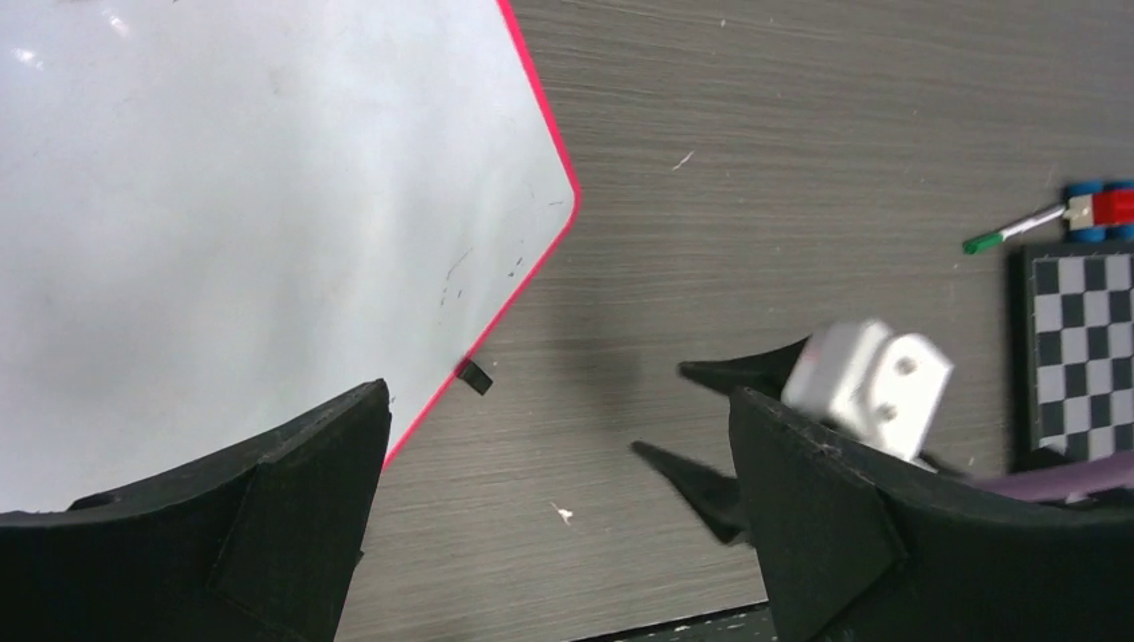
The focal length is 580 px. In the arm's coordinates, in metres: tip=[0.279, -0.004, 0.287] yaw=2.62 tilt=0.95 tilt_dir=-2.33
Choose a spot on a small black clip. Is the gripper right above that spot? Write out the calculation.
Small black clip: pixel (470, 373)
Spot straight below the gripper: (449, 364)
Error right in the picture ≈ 0.015 m
Error up in the picture ≈ -0.006 m
Picture right, in the arm's axes = (cos(yaw), sin(yaw)) = (cos(2.62), sin(2.62)) = (-0.867, 0.498)
Picture up, in the arm's axes = (-sin(yaw), cos(yaw)) = (-0.498, -0.867)
Move = error right · picture right + error up · picture up = 0.015 · (-0.867, 0.498) + (-0.006) · (-0.498, -0.867) = (-0.010, 0.013) m
Goal = tip + move = (0.279, -0.004) + (-0.010, 0.013) = (0.269, 0.009) m
Length of the move = √((-0.010)² + 0.013²) = 0.016 m
Lined up (within 0.02 m)? 0.016 < 0.02, so yes
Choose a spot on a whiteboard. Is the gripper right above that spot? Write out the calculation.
Whiteboard: pixel (289, 187)
Spot straight below the gripper: (449, 364)
Error right in the picture ≈ -0.078 m
Error up in the picture ≈ 0.076 m
Picture right, in the arm's axes = (cos(yaw), sin(yaw)) = (cos(2.62), sin(2.62)) = (-0.867, 0.498)
Picture up, in the arm's axes = (-sin(yaw), cos(yaw)) = (-0.498, -0.867)
Move = error right · picture right + error up · picture up = -0.078 · (-0.867, 0.498) + 0.076 · (-0.498, -0.867) = (0.030, -0.105) m
Goal = tip + move = (0.279, -0.004) + (0.030, -0.105) = (0.309, -0.109) m
Length of the move = √(0.030² + (-0.105)²) = 0.109 m
Lined up (within 0.02 m)? 0.109 ≥ 0.02, so no
